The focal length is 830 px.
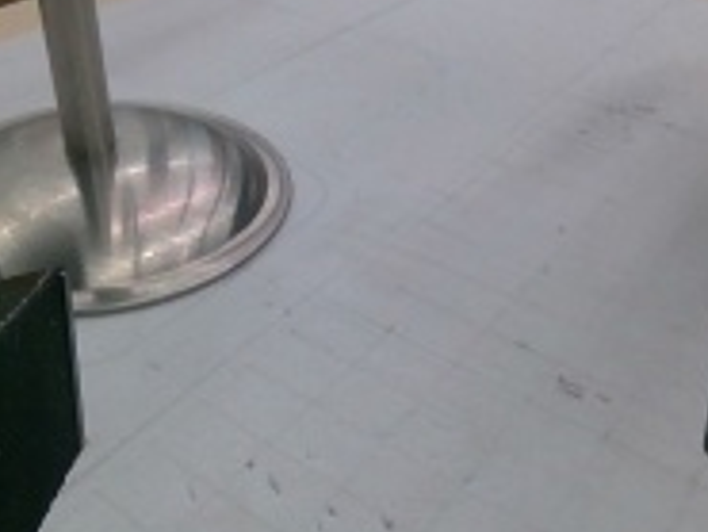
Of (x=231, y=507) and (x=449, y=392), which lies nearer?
(x=231, y=507)

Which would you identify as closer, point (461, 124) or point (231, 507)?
point (231, 507)

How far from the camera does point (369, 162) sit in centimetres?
34.8

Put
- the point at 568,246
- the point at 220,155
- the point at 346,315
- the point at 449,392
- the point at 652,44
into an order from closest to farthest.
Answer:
1. the point at 449,392
2. the point at 346,315
3. the point at 568,246
4. the point at 220,155
5. the point at 652,44

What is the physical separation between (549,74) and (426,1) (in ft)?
0.377

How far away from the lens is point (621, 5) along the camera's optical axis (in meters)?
0.520

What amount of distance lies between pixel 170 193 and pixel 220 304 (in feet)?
0.201

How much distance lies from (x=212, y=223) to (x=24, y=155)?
0.086 metres

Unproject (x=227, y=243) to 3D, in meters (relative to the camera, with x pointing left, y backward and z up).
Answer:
(0.045, -0.293, 0.008)

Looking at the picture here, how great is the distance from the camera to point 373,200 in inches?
12.79

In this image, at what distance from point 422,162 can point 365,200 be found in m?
0.040

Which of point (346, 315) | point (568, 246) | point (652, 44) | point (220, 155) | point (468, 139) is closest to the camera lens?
point (346, 315)

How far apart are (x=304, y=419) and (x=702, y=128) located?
10.09 inches

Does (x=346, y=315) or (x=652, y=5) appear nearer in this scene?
(x=346, y=315)

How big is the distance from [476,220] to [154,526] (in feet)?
0.562

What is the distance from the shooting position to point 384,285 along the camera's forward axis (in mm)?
283

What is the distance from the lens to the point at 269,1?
19.60 inches

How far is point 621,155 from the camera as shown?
1.196ft

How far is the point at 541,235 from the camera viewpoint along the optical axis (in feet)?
1.021

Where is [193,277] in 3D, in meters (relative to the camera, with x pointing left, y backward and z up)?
(0.054, -0.276, -0.004)

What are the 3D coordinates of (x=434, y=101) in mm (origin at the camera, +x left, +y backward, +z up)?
(-38, -397, 78)

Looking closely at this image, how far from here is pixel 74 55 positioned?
27.9 cm

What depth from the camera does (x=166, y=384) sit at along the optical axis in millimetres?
240
